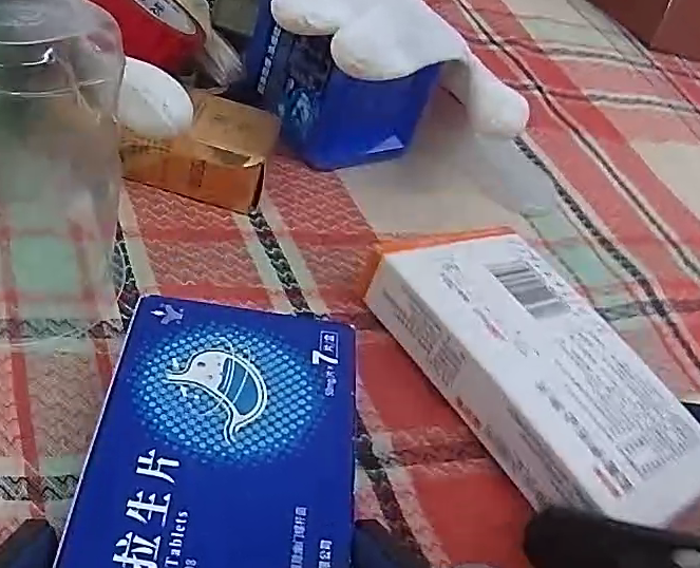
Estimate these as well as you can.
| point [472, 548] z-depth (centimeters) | 19 |
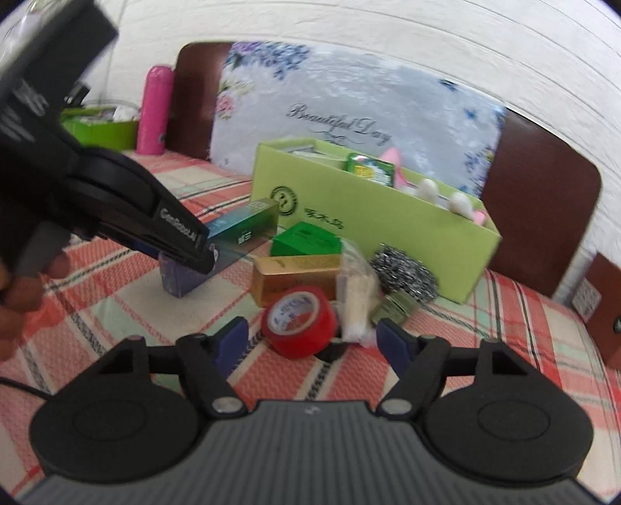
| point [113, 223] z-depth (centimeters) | 11 |
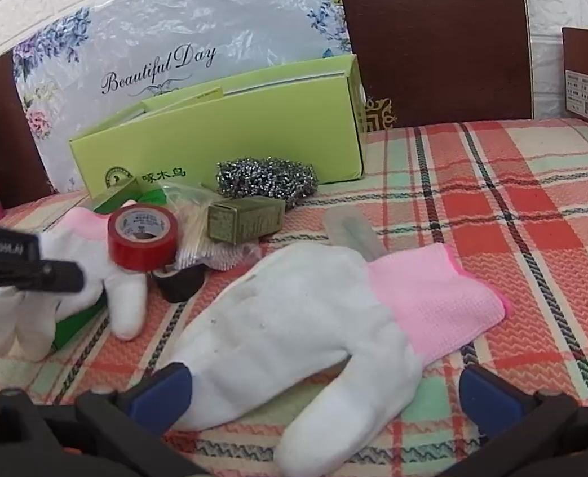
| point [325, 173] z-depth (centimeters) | 35 |
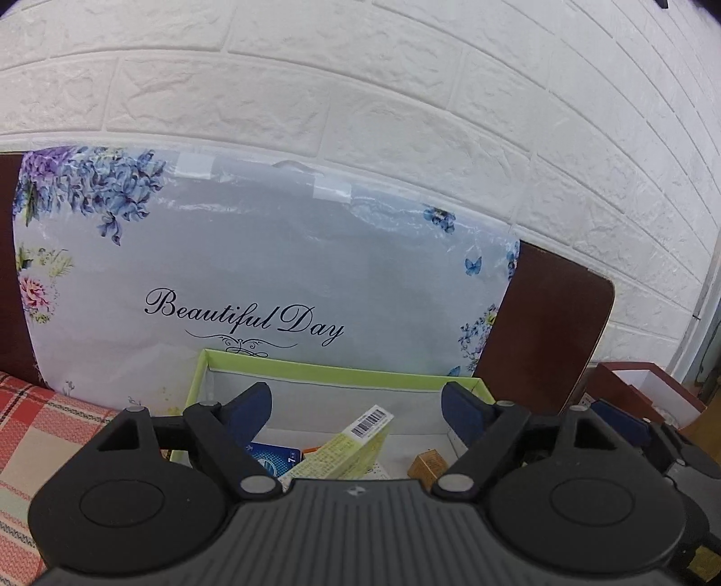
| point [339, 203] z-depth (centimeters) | 24 |
